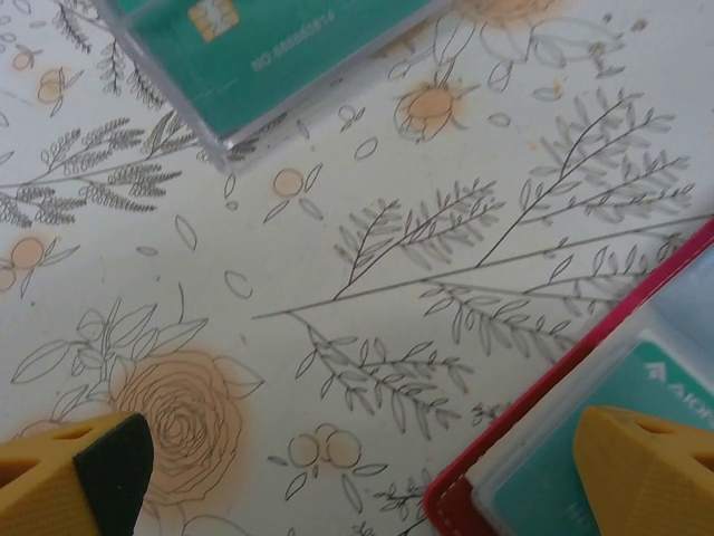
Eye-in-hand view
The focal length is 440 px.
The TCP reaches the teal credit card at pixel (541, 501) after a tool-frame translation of 4.1cm to the right, 1.8cm down and 0.3cm back.
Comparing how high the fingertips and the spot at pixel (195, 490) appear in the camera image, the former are higher.
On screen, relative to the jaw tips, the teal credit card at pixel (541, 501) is lower.
